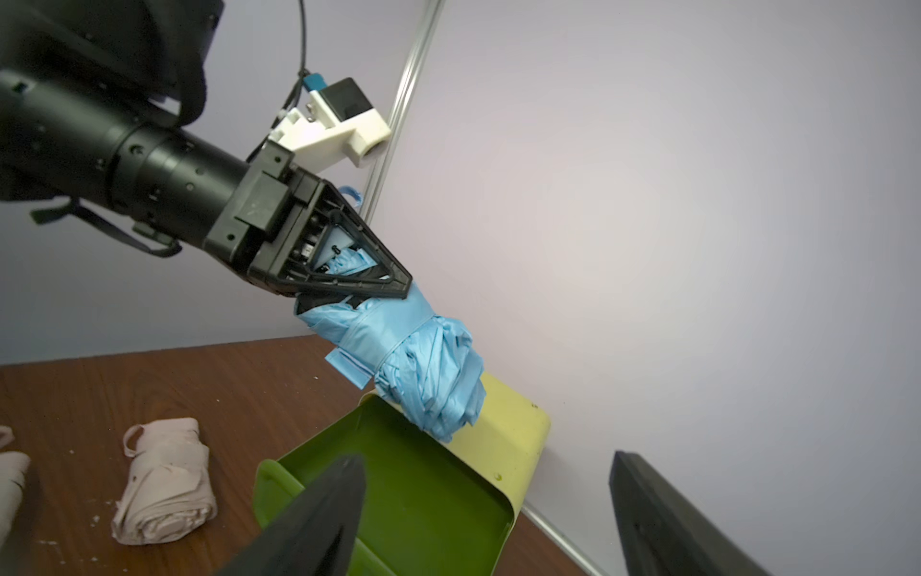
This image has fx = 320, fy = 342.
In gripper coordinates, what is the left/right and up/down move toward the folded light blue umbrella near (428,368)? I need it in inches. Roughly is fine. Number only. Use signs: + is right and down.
[-1, 2]
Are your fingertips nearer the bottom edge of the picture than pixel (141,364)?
yes
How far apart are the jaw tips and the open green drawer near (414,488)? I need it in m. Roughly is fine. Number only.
0.31
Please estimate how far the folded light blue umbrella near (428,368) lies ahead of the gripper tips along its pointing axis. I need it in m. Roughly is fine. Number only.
0.11
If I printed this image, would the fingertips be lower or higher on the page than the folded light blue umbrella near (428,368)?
lower
